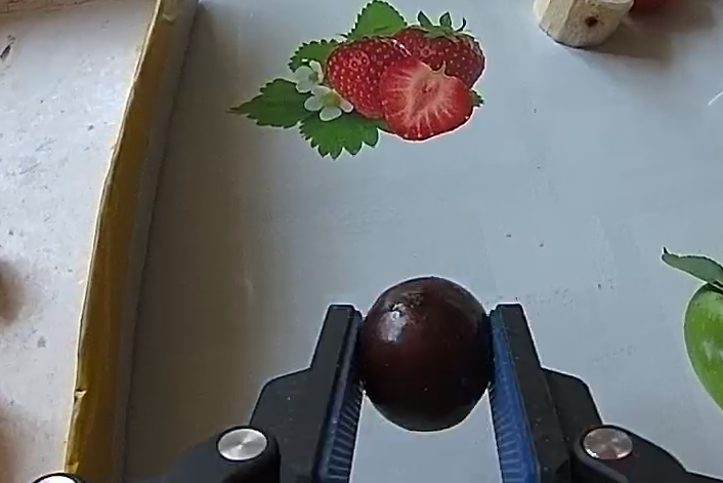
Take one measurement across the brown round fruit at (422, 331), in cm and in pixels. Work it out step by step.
Real size: about 2.9 cm
Edge pixels: (420, 278), (427, 431)
Apparent size = sqrt((427 - 420)^2 + (431 - 278)^2) = 153 px
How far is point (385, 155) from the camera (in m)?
0.210
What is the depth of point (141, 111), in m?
0.171
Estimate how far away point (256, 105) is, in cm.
22.1
